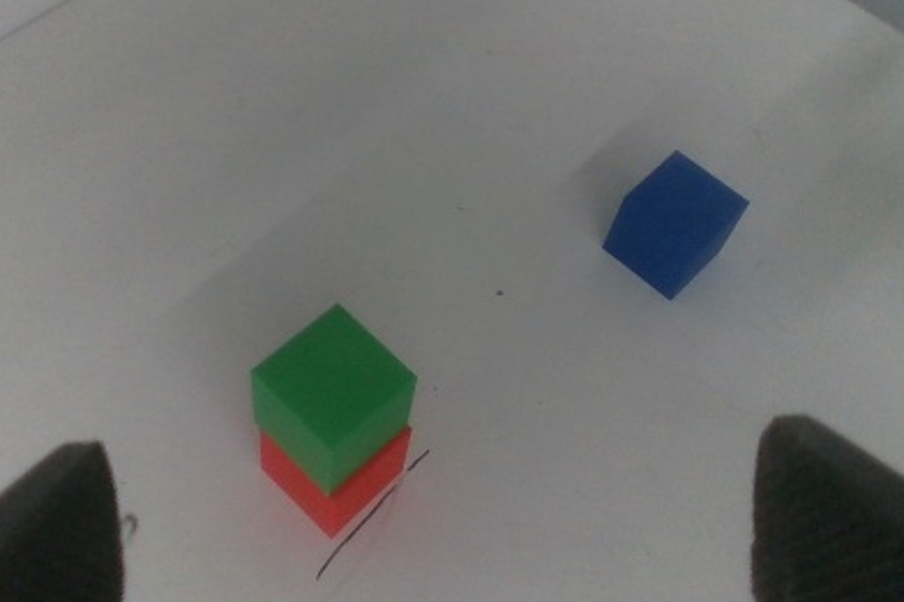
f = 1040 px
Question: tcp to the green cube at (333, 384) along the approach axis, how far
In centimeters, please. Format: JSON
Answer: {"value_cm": 27.6}

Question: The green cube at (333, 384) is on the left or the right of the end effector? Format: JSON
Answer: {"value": "left"}

